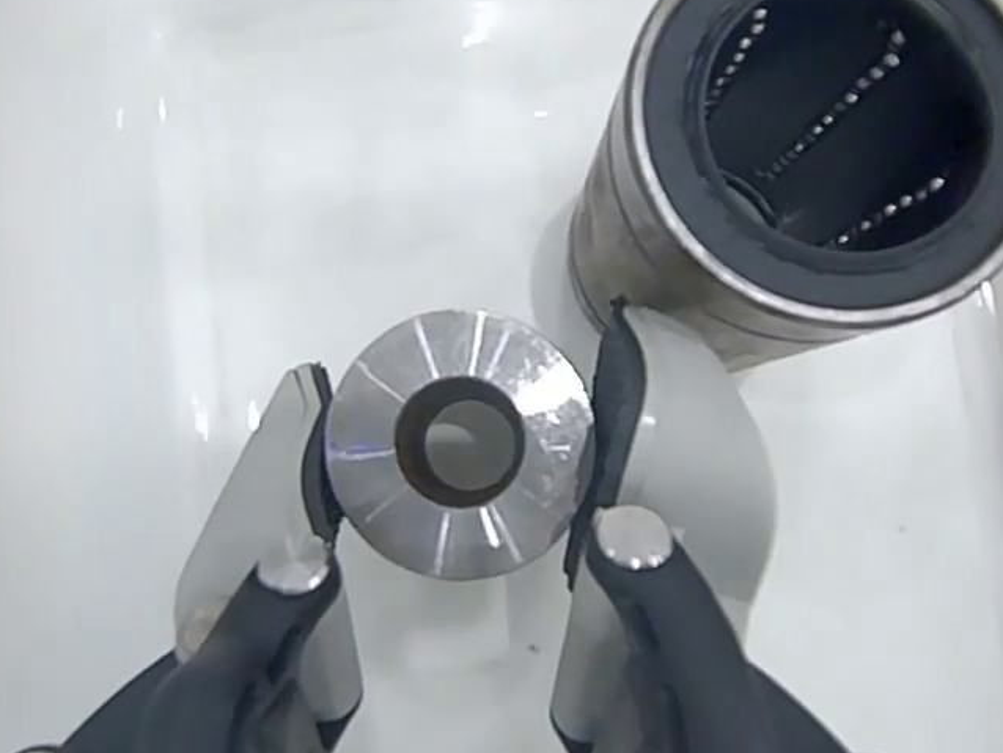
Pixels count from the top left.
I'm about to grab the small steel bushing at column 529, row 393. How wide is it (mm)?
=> About 37mm across.
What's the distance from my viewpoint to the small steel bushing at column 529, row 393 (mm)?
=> I'd say 106mm.
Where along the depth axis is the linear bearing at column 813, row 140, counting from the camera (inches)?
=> Approximately 5in.
